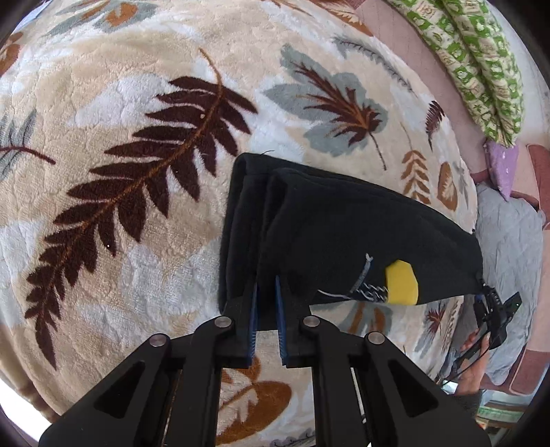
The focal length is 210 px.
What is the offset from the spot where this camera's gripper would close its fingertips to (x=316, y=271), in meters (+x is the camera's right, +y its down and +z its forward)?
(0.034, -0.005, 0.001)

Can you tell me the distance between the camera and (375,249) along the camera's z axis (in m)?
0.150

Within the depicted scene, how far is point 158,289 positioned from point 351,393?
0.101 m

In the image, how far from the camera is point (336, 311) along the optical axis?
0.158 m

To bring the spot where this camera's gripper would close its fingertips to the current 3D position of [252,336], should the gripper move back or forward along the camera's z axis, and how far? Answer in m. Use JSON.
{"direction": "back", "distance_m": 0.057}

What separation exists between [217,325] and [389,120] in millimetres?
281

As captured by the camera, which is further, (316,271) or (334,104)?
(334,104)

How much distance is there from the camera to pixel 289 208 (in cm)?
12.1

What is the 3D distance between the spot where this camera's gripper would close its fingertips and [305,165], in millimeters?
84

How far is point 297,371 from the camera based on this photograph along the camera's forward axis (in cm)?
13.6

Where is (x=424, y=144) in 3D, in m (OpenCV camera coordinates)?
(0.264, -0.134, 0.256)

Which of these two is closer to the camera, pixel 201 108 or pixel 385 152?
pixel 201 108

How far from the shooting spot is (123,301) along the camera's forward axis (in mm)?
89

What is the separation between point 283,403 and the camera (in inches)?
5.09

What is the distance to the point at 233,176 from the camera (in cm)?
12.2

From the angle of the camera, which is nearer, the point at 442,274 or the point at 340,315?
the point at 340,315

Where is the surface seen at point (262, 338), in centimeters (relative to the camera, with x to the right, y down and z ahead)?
(-0.1, 7.4, 12.5)

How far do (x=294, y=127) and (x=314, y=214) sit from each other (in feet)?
0.223

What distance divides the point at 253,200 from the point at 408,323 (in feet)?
0.889

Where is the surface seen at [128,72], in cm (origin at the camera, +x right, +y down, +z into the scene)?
(-8.6, -9.7, 8.6)

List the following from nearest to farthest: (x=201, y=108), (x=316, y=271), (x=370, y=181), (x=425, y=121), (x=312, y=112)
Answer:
(x=201, y=108)
(x=316, y=271)
(x=312, y=112)
(x=370, y=181)
(x=425, y=121)

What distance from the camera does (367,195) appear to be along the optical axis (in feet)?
0.487

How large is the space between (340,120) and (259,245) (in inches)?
5.50

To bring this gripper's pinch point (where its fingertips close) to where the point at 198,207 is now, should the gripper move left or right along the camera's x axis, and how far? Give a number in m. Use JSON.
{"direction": "left", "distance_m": 0.036}

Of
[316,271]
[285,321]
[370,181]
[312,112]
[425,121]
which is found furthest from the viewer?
[425,121]

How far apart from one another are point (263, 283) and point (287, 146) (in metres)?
0.092

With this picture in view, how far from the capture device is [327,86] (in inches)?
6.52
